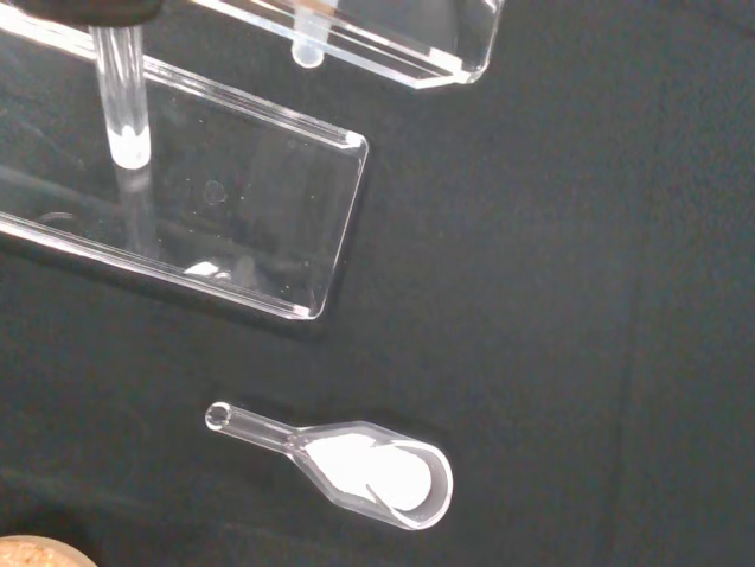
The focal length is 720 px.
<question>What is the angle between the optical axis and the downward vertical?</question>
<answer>23°.</answer>
